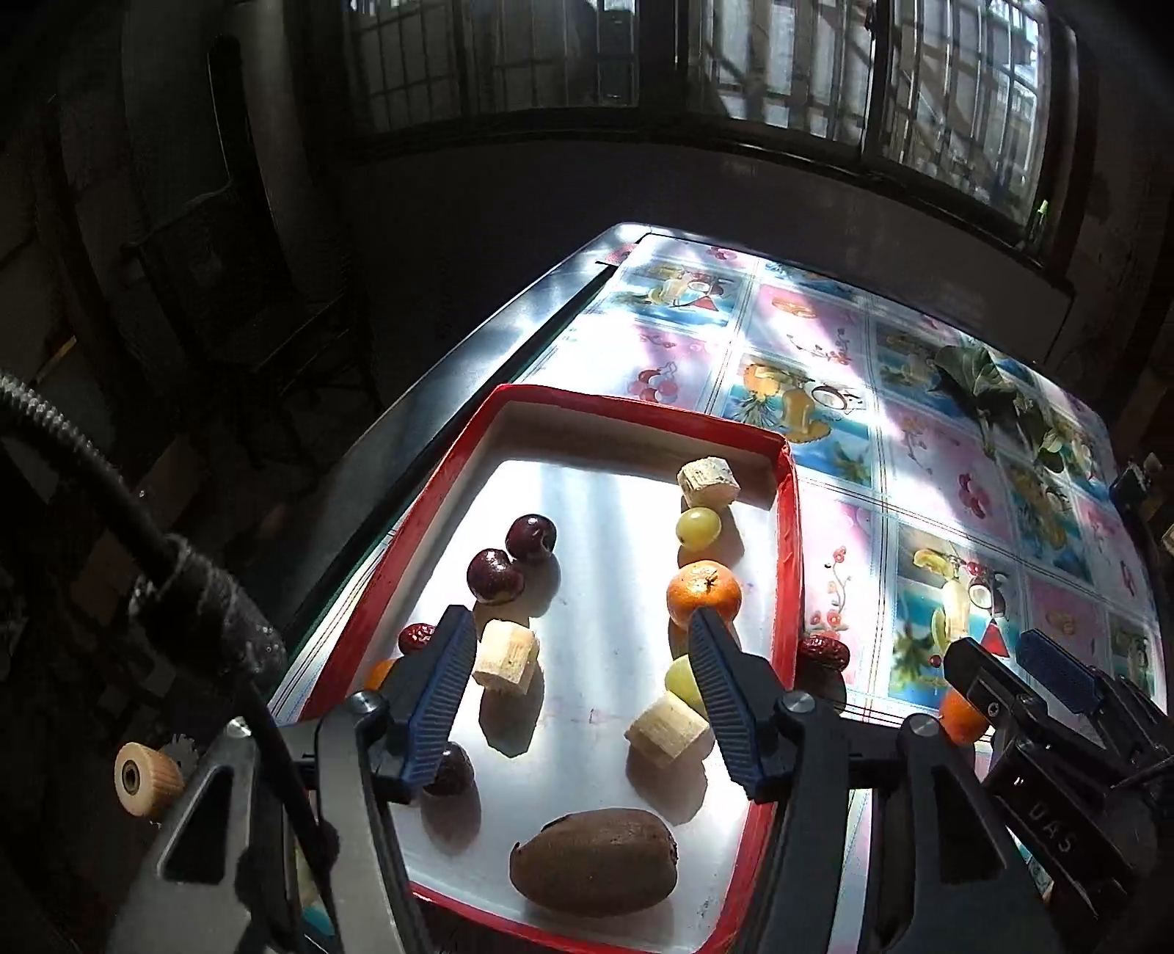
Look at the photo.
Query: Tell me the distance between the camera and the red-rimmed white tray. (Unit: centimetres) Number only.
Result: 29.4
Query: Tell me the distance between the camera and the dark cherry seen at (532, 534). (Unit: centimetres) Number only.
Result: 23.5
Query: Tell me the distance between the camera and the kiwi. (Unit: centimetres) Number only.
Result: 12.0
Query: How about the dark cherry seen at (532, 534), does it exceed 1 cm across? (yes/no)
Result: Yes
